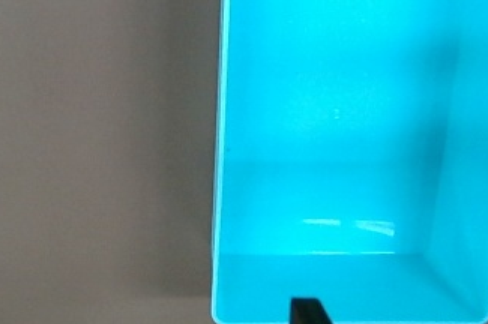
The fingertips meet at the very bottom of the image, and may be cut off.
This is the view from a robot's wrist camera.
What is the current distance between the fingertips and the turquoise bin at 380,57?
Around 43.1 centimetres to the turquoise bin at 380,57.
